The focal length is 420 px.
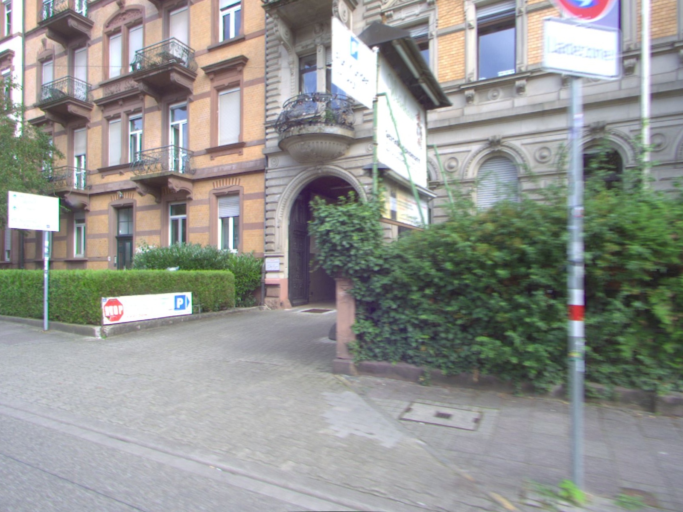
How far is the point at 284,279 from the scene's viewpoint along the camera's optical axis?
13533 mm

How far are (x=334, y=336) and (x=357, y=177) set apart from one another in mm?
5703

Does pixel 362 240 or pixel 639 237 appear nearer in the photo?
pixel 639 237

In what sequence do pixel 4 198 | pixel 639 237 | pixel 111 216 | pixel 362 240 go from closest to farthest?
pixel 639 237
pixel 362 240
pixel 4 198
pixel 111 216

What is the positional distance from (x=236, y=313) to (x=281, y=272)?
80.2 inches

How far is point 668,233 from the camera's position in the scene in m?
4.12

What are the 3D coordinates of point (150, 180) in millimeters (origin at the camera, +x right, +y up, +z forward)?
(-7129, 2703, 15568)

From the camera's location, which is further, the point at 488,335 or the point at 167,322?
the point at 167,322

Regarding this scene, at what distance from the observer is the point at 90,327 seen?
8.79 m

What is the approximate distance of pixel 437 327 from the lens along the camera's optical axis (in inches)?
206

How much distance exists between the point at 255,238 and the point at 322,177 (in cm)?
306

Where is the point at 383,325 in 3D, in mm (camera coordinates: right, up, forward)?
(554, -879, 5471)

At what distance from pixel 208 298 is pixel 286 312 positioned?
2294mm

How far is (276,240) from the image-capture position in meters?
13.5

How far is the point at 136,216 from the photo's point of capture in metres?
16.9

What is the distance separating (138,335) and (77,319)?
155 centimetres

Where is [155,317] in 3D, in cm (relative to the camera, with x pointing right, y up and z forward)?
(-446, -141, 994)

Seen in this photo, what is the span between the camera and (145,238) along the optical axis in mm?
16623

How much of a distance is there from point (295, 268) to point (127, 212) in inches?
356

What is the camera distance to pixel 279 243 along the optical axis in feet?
44.4

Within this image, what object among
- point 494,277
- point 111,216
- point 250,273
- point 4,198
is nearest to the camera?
point 494,277

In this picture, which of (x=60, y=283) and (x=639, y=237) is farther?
(x=60, y=283)

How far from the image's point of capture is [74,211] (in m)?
19.0
